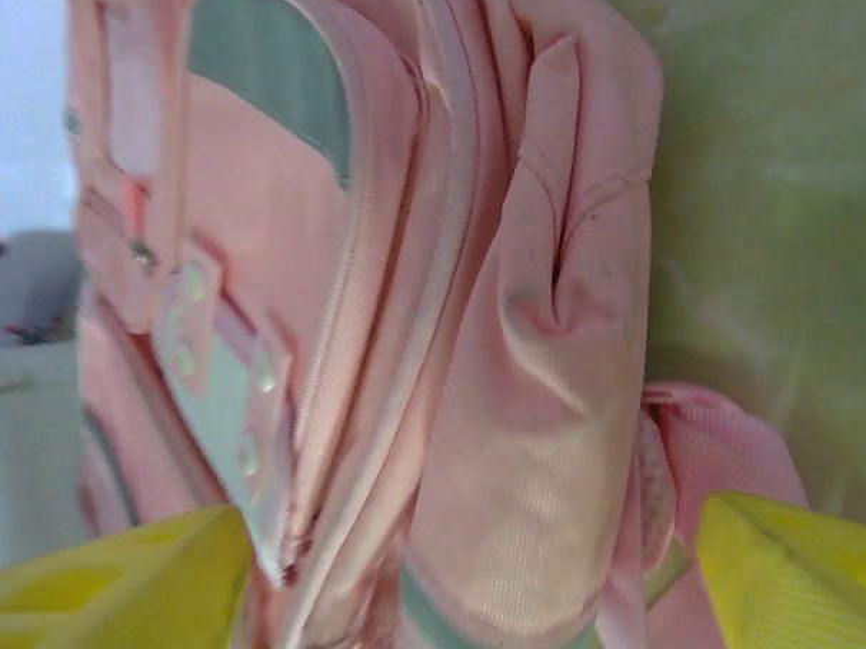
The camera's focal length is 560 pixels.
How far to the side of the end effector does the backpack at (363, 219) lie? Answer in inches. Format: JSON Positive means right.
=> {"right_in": -0.9}
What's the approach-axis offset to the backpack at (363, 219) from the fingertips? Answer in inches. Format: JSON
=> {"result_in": 1.9}
